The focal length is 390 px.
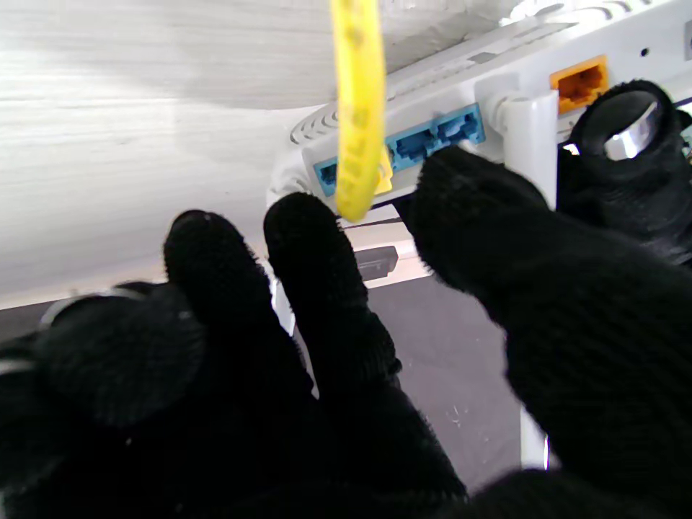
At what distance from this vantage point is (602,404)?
0.178 feet

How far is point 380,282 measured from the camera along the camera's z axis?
0.616m

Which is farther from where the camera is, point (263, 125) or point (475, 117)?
point (263, 125)

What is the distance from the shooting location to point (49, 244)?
0.973 ft

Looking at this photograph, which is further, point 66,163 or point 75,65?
point 66,163

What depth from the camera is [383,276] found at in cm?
62.2

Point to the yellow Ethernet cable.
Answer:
(357,107)

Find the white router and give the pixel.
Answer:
(513, 59)

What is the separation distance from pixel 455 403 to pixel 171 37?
1.964 feet

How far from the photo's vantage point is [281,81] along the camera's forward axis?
0.682 feet

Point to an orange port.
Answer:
(580, 81)

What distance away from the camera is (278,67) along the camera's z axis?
197mm

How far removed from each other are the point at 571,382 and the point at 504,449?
66.7cm

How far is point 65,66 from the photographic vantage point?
150 mm

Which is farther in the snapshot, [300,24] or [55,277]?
[55,277]

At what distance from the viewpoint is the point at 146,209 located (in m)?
0.299

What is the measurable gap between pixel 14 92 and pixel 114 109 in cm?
3.9

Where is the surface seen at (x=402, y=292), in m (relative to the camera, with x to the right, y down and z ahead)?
(0.088, 0.052, 0.631)

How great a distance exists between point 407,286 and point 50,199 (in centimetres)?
50.0

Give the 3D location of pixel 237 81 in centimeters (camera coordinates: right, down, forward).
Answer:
(-5.5, -9.0, 19.5)
